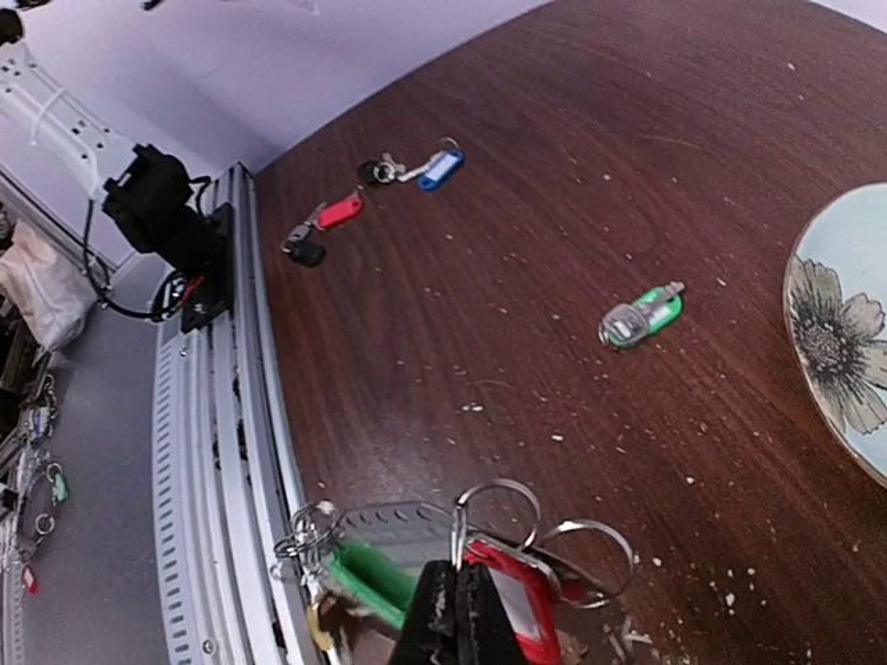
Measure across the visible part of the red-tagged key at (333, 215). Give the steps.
Actual size ≈ 5.0 cm
Edges: (316, 225), (362, 200)
Size in the image = √((362 − 316)² + (225 − 200)²) = 52 px
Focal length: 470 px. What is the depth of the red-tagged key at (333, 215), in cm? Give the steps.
Depth = focal length × actual size / size in the image = 470 × 5.0 / 52 = 45.2 cm
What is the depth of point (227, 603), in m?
0.252
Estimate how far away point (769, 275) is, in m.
0.229
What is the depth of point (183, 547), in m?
0.289
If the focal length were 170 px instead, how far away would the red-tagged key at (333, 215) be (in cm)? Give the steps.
Depth = focal length × actual size / size in the image = 170 × 5.0 / 52 = 16.3 cm
